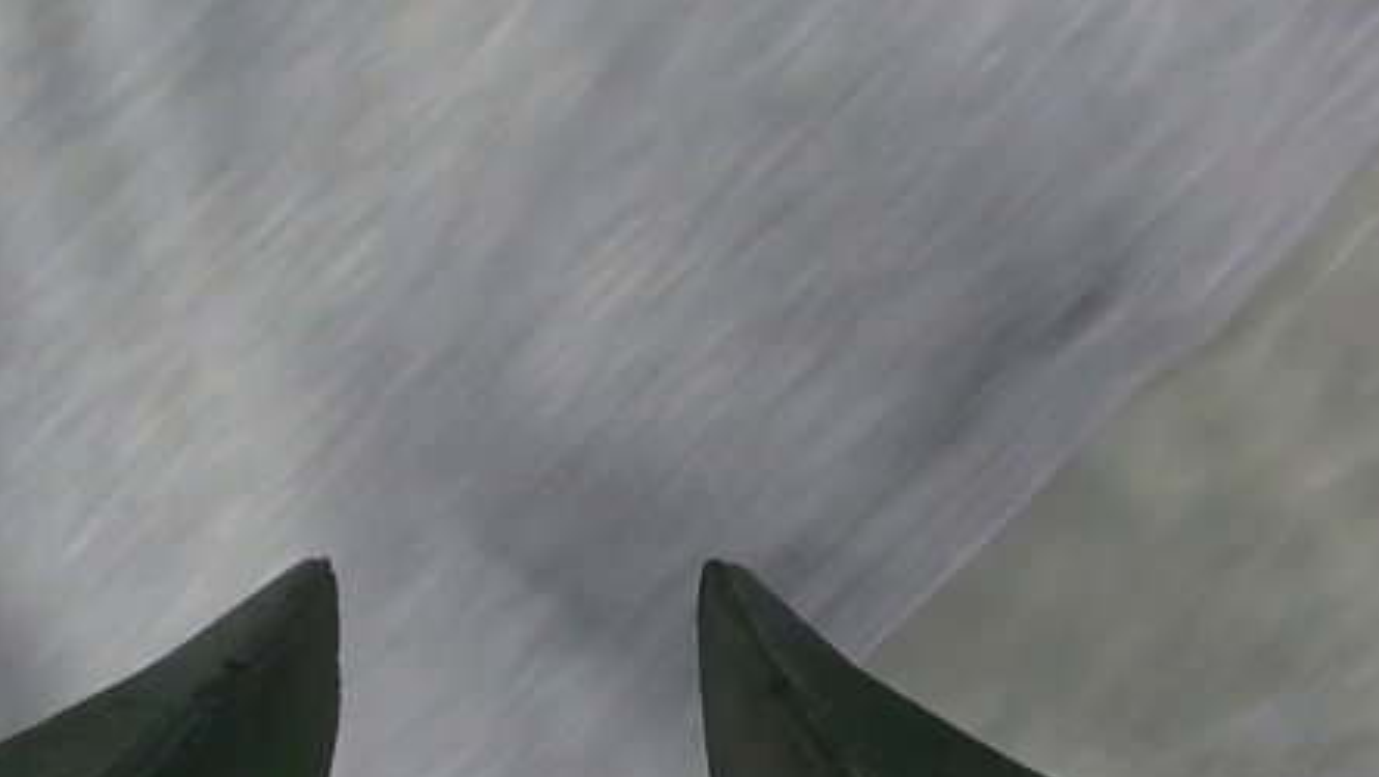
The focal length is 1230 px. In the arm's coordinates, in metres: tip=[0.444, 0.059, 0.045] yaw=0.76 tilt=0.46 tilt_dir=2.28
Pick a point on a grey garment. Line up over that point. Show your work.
Grey garment: pixel (517, 156)
Spot straight below the gripper: (519, 481)
Error right in the image ≈ 0.000 m
Error up in the image ≈ 0.047 m
Image right, in the arm's axes = (cos(yaw), sin(yaw)) = (cos(0.76), sin(0.76)) = (0.725, 0.689)
Image up, in the arm's axes = (-sin(yaw), cos(yaw)) = (-0.689, 0.725)
Move = error right × image right + error up × image up = 0.000 × (0.725, 0.689) + 0.047 × (-0.689, 0.725) = (-0.032, 0.034) m
Target = tip + move = (0.444, 0.059) + (-0.032, 0.034) = (0.412, 0.093) m
Length of the move = √((-0.032)² + 0.034²) = 0.047 m
Lined up already (within 0.02 m)? 0.047 ≥ 0.02, so no
